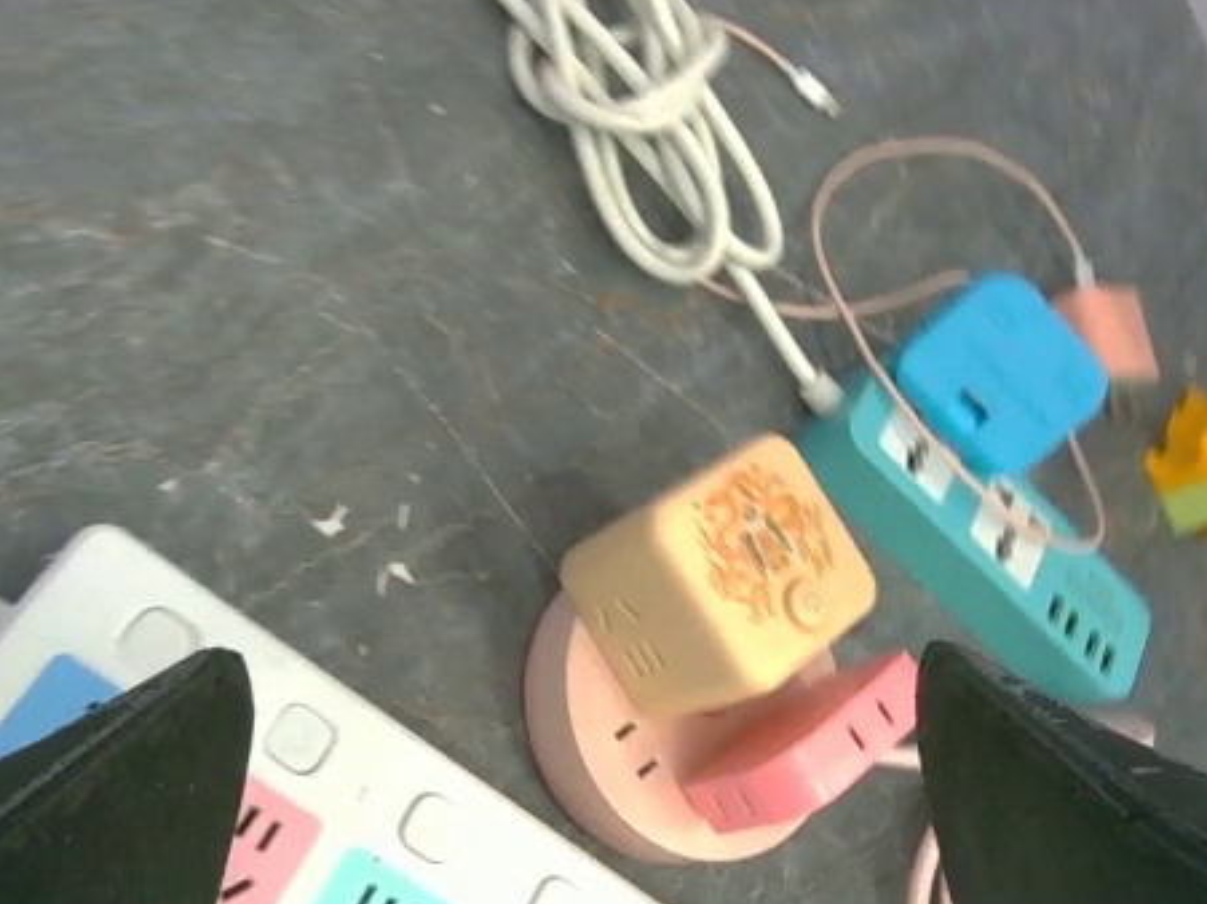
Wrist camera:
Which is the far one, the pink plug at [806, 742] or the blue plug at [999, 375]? the blue plug
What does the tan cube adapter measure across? around 0.074 m
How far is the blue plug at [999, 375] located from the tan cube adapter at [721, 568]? around 0.171 m
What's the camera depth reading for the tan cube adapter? around 0.293 m
